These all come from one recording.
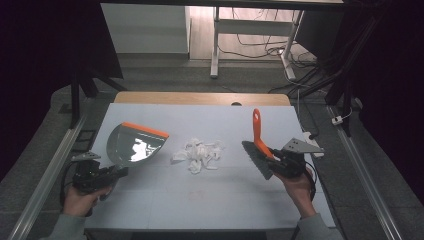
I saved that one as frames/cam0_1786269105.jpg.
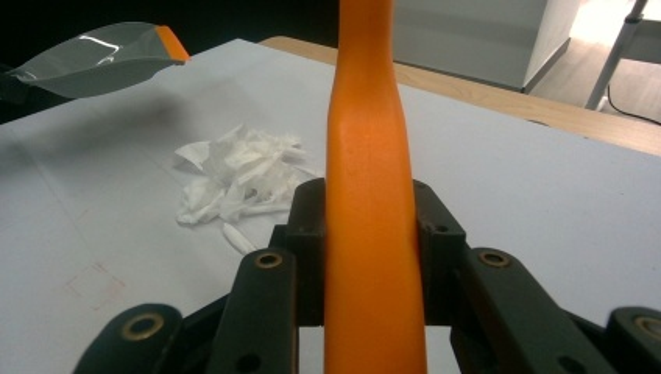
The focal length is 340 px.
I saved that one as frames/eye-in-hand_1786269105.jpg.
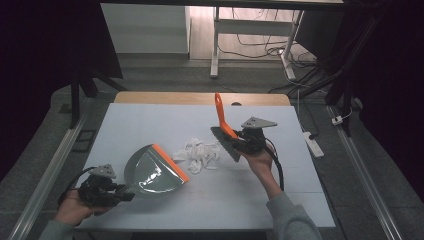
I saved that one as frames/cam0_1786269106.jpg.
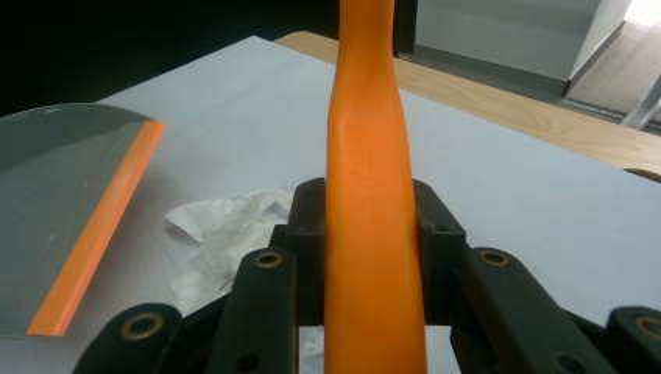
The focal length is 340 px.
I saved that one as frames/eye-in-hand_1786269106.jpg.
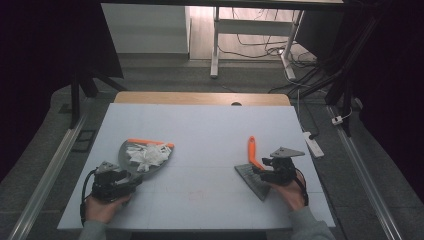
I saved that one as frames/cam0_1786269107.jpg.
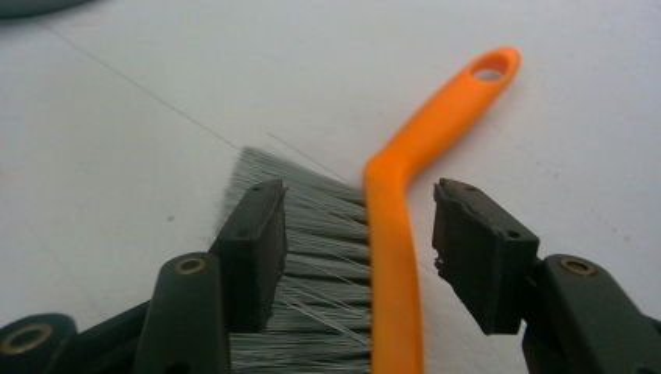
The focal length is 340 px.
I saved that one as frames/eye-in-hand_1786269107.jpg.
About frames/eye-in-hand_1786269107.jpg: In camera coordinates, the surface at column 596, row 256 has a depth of 13.8 cm.
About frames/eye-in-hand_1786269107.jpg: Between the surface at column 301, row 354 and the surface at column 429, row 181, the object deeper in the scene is the surface at column 429, row 181.
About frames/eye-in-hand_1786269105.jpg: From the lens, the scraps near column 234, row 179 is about 28.3 cm away.
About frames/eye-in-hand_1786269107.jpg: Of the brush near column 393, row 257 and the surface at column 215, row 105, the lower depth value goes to the brush near column 393, row 257.
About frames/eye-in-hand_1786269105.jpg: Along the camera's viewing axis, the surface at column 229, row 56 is 57.9 cm out.
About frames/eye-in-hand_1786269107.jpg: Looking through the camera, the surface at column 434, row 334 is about 12.9 cm away.
